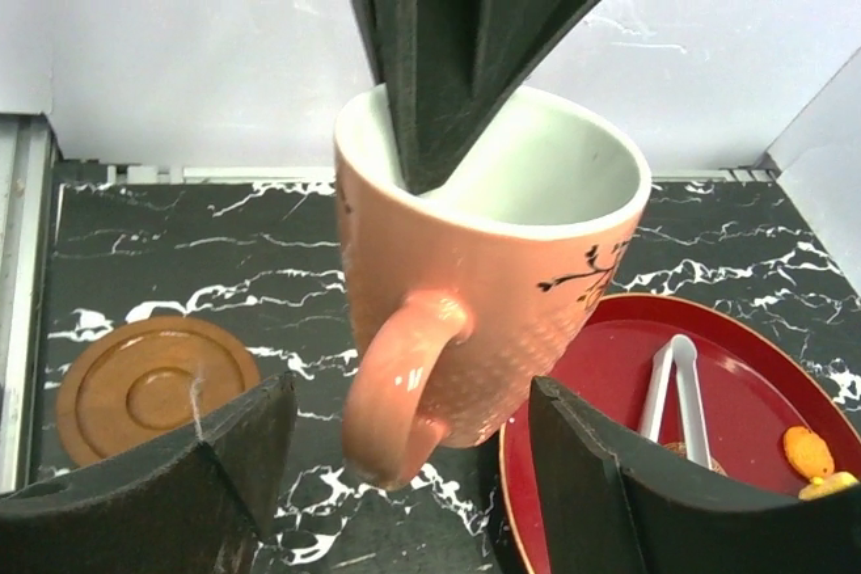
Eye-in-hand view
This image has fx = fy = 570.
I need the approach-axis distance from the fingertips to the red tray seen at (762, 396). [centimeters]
16.1
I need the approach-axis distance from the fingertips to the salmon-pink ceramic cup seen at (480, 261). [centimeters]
0.6
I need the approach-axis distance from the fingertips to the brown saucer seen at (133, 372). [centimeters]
11.0
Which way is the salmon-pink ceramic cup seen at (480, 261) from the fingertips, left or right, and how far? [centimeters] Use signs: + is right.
+1.7
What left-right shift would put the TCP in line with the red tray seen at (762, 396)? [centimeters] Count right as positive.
+27.3
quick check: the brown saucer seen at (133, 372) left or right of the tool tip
left
